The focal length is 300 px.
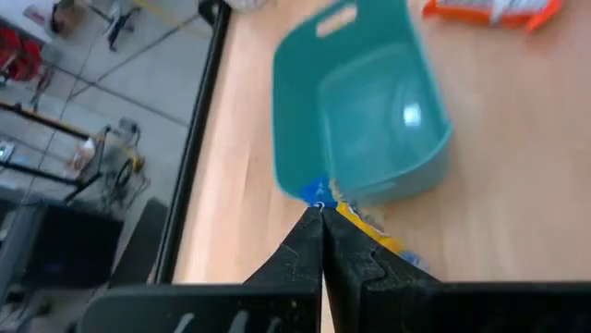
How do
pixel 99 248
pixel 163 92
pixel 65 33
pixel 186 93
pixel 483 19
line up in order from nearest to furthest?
pixel 483 19 < pixel 99 248 < pixel 186 93 < pixel 163 92 < pixel 65 33

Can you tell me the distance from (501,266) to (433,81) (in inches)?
5.84

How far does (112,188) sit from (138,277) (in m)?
0.989

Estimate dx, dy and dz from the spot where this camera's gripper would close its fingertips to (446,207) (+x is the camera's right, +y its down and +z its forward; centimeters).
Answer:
(11.5, 1.3, 14.0)

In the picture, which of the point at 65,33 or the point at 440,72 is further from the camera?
the point at 65,33

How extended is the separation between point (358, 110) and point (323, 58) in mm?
77

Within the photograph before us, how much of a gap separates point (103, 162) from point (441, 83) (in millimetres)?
3296

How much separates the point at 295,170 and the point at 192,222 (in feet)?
0.739

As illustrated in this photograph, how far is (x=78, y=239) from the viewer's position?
2.000 metres

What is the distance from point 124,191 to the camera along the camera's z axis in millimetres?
2532

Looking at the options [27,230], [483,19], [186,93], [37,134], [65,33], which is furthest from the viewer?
[65,33]

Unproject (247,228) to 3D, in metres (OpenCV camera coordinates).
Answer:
(-0.063, 0.073, 0.371)

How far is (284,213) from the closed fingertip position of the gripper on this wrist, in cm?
24.1

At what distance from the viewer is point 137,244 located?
206.7 centimetres

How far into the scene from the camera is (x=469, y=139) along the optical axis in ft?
0.850

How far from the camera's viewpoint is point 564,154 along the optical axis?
0.217m

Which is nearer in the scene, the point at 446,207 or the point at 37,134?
the point at 446,207

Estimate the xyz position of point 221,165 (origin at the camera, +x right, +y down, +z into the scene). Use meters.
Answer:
(-0.115, -0.007, 0.449)

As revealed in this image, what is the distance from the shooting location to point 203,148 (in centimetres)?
49.0

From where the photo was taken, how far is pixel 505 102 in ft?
0.831

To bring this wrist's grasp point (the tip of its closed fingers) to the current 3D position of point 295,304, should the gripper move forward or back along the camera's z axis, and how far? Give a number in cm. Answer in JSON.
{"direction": "back", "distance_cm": 7.4}

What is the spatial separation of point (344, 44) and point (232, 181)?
0.754 ft

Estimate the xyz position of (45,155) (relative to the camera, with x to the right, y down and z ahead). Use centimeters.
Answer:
(-263.1, -14.3, 308.7)

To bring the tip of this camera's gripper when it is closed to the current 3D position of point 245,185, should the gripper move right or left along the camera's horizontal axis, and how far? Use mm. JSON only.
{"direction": "left", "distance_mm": 81}

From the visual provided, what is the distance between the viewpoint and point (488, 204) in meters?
0.233

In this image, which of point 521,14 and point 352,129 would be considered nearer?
point 521,14

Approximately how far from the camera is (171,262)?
419 mm
